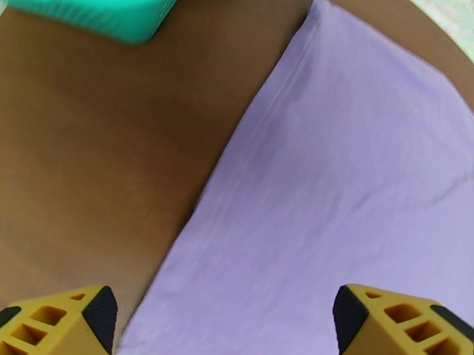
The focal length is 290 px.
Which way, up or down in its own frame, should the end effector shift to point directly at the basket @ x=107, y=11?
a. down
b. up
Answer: b. up
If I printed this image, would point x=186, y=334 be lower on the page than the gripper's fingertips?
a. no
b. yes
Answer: b. yes
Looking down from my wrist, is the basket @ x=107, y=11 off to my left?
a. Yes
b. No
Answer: a. Yes
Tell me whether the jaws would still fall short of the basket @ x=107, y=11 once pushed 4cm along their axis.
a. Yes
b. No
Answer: a. Yes
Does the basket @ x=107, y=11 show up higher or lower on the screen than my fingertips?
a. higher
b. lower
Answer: a. higher
